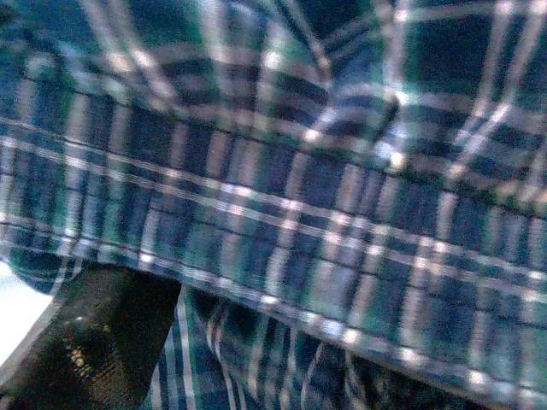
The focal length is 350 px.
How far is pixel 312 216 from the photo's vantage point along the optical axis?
6.3 centimetres

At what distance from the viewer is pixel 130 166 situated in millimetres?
66

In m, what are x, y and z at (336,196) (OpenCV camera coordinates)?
(0.012, -0.001, 0.064)

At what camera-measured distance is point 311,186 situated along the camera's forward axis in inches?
2.55

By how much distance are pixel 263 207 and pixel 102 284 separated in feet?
0.11

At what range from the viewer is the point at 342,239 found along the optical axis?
2.47 inches

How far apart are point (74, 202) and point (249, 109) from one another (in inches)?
1.41

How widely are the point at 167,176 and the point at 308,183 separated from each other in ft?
0.09

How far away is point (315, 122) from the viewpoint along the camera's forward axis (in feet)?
0.21

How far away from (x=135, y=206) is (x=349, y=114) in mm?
41

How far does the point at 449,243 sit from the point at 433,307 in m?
0.01

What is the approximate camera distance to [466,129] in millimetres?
60

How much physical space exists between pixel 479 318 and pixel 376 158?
0.03 m

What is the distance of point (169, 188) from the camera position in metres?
0.07

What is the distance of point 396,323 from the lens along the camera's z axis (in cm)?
6.0

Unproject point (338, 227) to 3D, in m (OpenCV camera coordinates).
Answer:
(0.012, 0.005, 0.063)

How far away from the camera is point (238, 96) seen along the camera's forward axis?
0.06m

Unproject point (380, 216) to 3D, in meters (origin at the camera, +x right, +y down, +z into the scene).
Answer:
(0.020, 0.003, 0.064)
